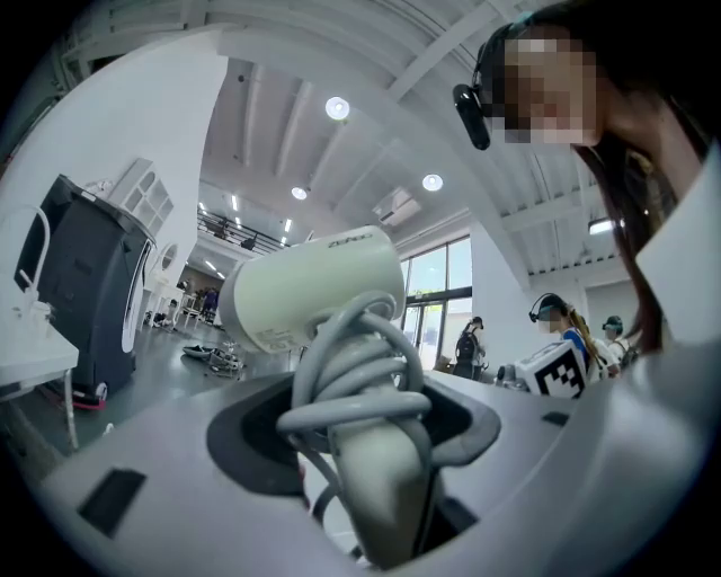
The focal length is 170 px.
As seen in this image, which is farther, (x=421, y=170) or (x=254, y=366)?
(x=421, y=170)

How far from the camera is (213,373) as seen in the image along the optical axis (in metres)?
1.440

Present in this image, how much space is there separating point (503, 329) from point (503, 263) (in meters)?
1.470

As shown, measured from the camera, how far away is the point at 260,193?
560.9 centimetres

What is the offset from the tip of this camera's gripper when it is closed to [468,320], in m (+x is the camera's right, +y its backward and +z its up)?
(2.759, -3.638, -0.747)

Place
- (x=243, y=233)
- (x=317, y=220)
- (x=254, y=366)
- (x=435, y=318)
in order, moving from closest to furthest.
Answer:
1. (x=254, y=366)
2. (x=435, y=318)
3. (x=243, y=233)
4. (x=317, y=220)

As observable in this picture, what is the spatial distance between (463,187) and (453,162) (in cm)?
26.6

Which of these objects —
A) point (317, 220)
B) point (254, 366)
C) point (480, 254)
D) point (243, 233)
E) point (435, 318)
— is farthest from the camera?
point (317, 220)

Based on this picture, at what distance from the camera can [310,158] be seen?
15.950 ft

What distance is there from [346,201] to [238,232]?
4330 millimetres

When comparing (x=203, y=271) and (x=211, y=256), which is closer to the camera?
(x=211, y=256)

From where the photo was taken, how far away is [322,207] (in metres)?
6.900

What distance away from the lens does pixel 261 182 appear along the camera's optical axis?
548.9cm

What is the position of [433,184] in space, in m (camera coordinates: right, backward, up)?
(1.938, -3.707, 2.663)

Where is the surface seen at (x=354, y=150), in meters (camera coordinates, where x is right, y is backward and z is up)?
(-0.082, -4.269, 4.164)

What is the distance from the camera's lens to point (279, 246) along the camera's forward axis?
6.266m

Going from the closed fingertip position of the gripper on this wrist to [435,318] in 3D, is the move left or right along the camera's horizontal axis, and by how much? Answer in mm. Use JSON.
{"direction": "right", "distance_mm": 2290}

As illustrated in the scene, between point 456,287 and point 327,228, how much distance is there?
573.4 centimetres

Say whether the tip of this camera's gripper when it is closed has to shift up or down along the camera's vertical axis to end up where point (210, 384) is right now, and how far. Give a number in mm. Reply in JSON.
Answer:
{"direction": "down", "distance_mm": 869}

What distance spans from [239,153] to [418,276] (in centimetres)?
800.2

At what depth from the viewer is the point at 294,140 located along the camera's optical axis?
13.881 feet

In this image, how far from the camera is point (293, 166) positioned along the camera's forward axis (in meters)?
5.226

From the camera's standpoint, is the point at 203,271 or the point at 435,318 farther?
the point at 203,271

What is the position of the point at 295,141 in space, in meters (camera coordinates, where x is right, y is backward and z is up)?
(-1.980, -4.277, 4.766)

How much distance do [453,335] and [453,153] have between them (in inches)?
159.89

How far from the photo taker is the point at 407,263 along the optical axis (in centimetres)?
653.8

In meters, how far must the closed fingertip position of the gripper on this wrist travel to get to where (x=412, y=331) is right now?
5.606
